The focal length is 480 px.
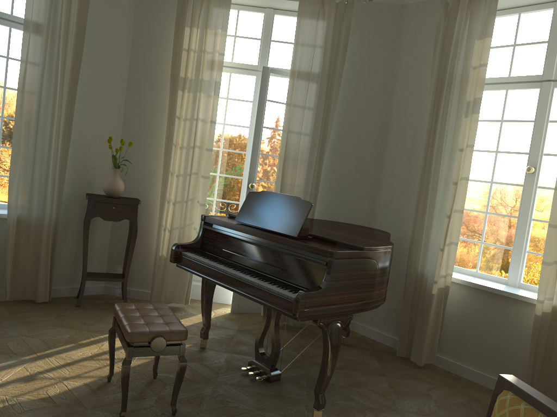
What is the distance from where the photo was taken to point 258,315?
5350mm

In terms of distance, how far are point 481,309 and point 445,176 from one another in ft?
3.99

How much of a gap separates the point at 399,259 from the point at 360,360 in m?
1.10

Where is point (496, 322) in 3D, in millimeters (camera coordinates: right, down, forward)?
(1874, 978, 4139)

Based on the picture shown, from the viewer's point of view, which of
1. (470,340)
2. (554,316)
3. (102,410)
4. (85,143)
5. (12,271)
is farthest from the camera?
(85,143)

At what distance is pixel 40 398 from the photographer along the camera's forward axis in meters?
3.00

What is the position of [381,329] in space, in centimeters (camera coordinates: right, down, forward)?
(107, 125, 500)

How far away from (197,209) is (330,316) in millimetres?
2473

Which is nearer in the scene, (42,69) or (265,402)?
(265,402)

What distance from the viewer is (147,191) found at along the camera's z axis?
17.3 feet

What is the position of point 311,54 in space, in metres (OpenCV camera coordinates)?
(0.34, -1.56, 4.89)

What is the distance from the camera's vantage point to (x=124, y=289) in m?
4.98

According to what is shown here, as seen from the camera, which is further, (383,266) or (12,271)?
(12,271)

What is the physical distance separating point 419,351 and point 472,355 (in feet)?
1.48

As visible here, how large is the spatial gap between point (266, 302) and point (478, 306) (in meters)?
2.20

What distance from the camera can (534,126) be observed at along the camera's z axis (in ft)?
14.0

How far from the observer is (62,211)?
4951 mm

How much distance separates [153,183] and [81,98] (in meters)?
1.13

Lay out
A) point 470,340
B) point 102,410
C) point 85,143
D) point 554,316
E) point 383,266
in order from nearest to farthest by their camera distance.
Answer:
point 102,410
point 383,266
point 554,316
point 470,340
point 85,143

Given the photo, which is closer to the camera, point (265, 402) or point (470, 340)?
point (265, 402)

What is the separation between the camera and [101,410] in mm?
2958

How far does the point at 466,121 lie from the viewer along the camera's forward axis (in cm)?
418

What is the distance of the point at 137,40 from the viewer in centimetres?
517
